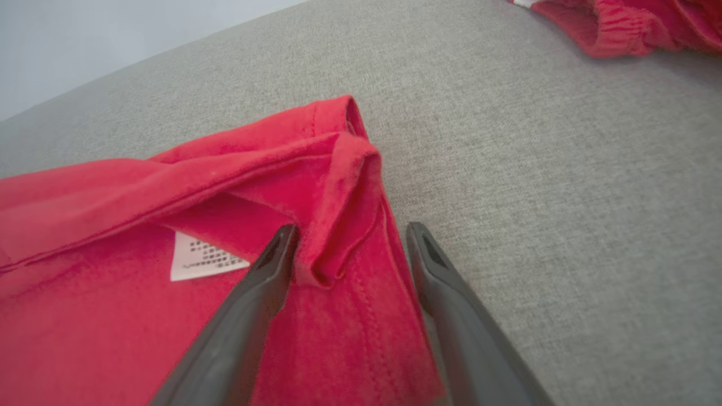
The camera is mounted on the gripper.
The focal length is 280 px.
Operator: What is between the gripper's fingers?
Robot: Part of a red cloth
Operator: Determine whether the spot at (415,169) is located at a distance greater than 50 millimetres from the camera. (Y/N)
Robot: Y
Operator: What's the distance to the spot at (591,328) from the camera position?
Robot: 77 millimetres
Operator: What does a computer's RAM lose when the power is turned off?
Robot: The data stored in it
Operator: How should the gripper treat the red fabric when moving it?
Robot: Pinch it gently but firmly near an edge and lift slowly so it doesn't slip or snag.
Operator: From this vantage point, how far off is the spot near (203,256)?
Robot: 116 millimetres
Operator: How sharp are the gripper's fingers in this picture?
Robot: They look blurry
